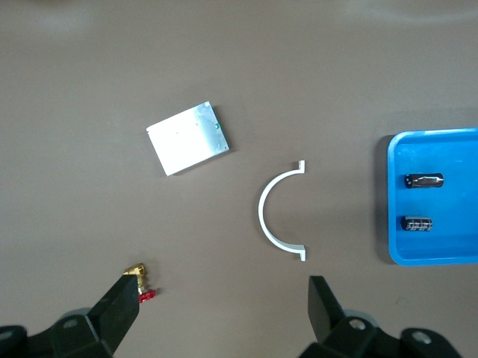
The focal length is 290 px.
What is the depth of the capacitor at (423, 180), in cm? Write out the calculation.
True span ≈ 7.1 cm
Opposite edges: (405, 181), (443, 180)
Apparent span = sqrt((443 - 405)^2 + (181 - 180)^2) = 38 px
Distance = focal length * true span / apparent span = 290 * 7.1 / 38 = 54.2 cm
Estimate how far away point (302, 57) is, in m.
0.57
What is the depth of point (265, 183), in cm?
58.7
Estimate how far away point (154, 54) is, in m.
0.57
